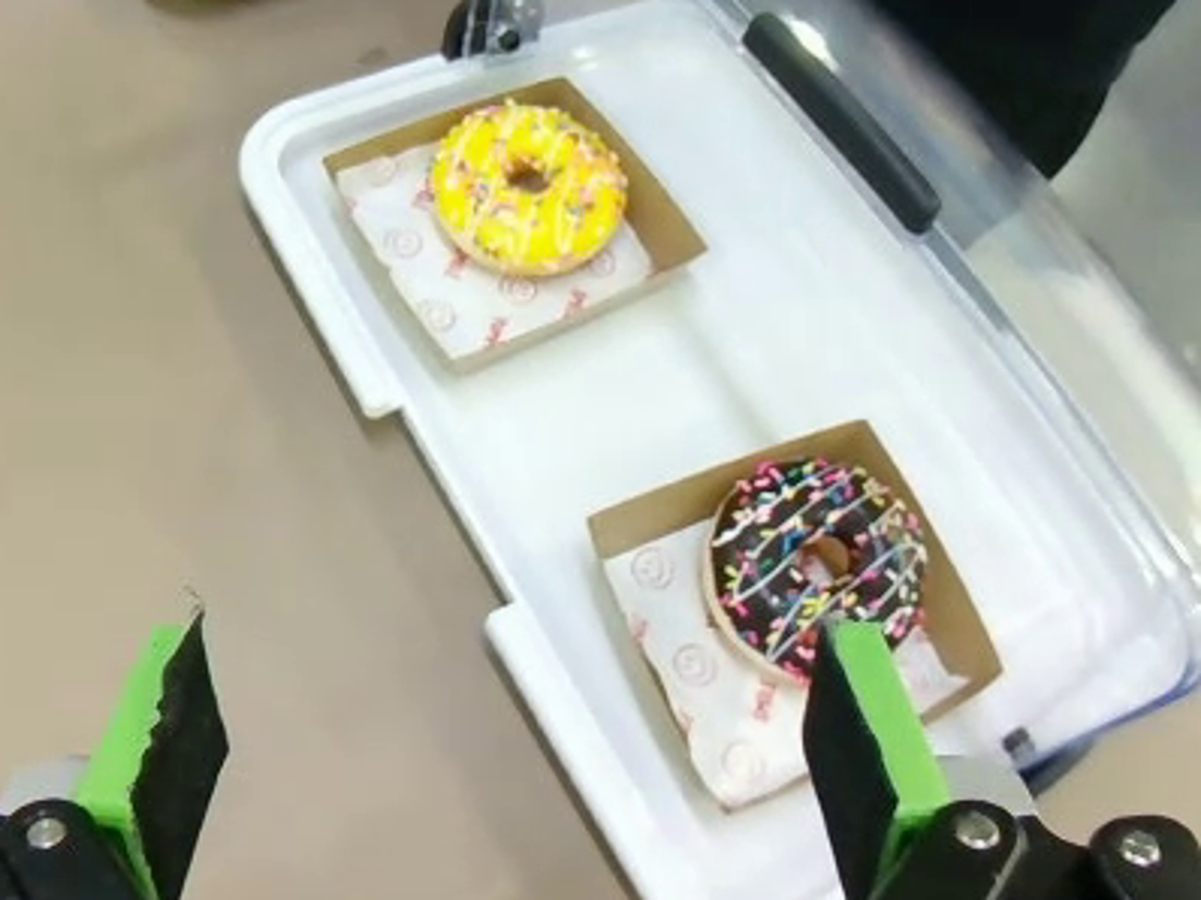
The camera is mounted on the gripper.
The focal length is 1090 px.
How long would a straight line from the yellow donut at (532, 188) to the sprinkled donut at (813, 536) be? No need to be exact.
21 cm.
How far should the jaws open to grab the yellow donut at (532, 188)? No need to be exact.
10 cm.
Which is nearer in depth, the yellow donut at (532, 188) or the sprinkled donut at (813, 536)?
The sprinkled donut.
